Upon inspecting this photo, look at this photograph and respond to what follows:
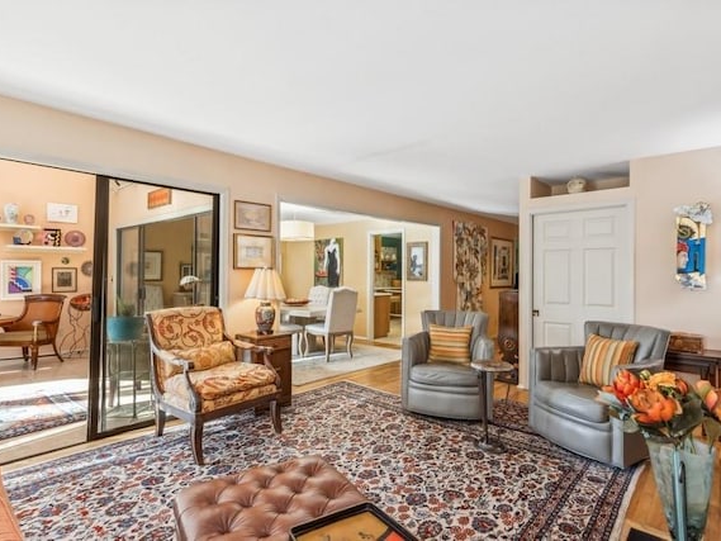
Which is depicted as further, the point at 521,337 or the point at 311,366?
the point at 311,366

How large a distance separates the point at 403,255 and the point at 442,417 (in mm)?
4360

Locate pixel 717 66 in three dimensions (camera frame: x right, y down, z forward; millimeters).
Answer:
(1895, -1081, 2002)

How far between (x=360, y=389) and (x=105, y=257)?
2.61 m

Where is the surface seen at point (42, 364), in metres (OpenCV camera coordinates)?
(-4.01, 1.18, 5.13)

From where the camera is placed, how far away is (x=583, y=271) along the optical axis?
12.9 feet

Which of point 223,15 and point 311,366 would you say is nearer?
point 223,15

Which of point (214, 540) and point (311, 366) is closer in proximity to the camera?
point (214, 540)

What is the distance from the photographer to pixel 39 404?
370 centimetres

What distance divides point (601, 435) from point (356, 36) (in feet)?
8.92

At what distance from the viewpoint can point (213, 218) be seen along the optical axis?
375cm

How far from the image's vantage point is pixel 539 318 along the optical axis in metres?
4.21

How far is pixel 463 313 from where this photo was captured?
383 cm

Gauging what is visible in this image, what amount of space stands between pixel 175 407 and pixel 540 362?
8.83 feet

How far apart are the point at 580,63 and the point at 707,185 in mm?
2207

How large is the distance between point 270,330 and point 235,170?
155cm

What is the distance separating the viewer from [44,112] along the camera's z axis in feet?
9.03

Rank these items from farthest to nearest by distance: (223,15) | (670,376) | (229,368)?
(229,368), (223,15), (670,376)

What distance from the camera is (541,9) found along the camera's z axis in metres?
1.60

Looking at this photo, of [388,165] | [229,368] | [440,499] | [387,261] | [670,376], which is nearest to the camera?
[670,376]

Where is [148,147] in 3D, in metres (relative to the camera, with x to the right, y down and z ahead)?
(-1.70, -0.99, 3.24)

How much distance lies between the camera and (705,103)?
2429 millimetres

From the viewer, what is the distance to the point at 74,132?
287 centimetres
